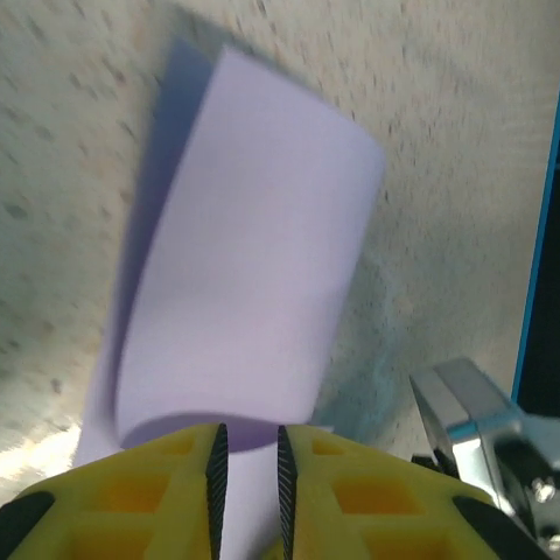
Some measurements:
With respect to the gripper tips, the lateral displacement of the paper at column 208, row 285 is 14 mm to the left.
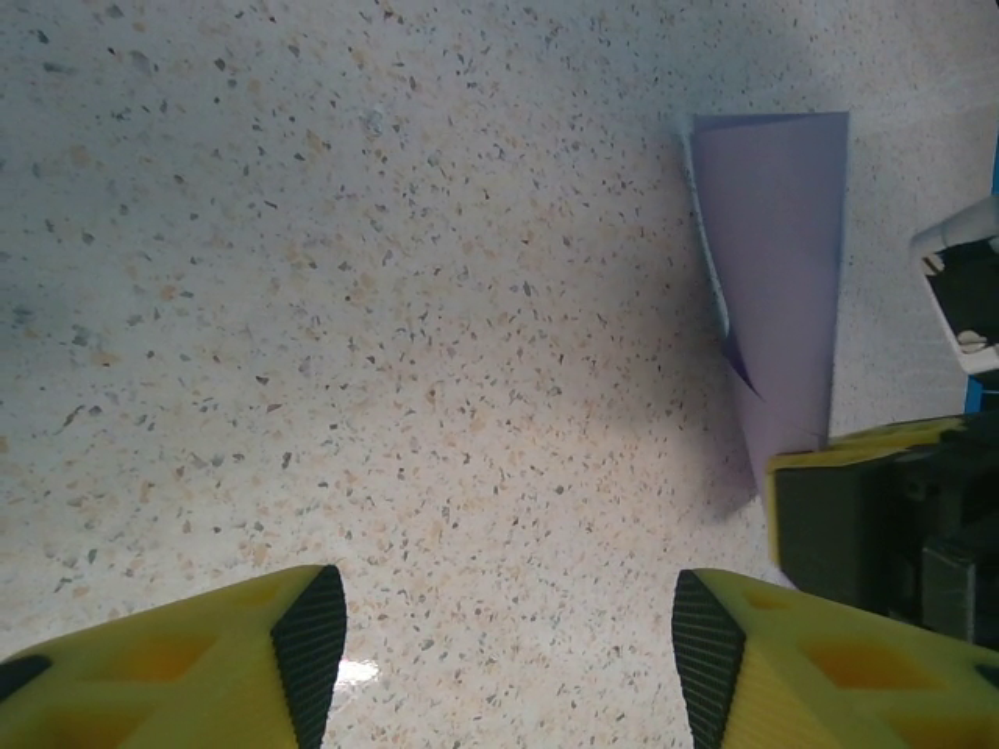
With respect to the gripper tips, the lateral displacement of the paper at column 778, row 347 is 101 mm to the right.
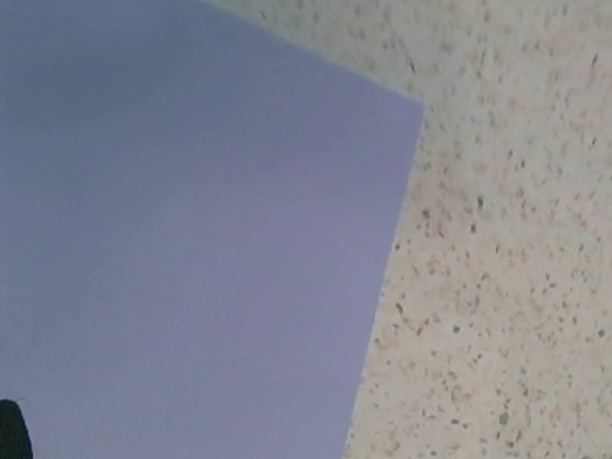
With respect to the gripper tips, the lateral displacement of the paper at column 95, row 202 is 75 mm to the left.
